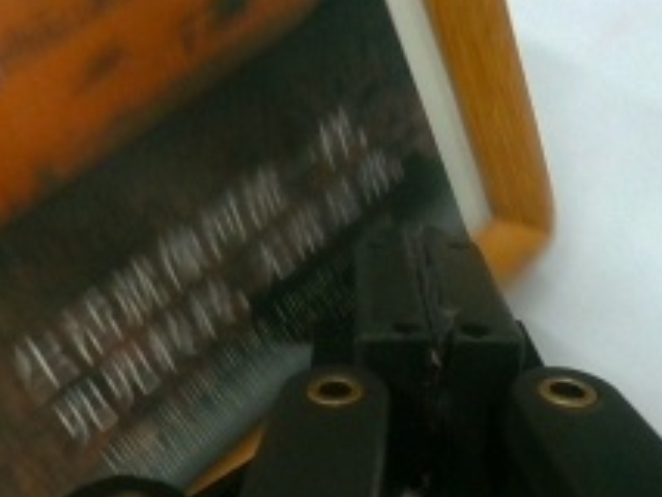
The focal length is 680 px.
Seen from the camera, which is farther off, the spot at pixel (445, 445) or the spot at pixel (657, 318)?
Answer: The spot at pixel (657, 318)
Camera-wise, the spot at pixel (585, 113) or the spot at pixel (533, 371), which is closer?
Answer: The spot at pixel (533, 371)
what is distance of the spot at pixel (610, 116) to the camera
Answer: 6 inches
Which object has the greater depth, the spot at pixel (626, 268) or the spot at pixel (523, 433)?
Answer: The spot at pixel (626, 268)
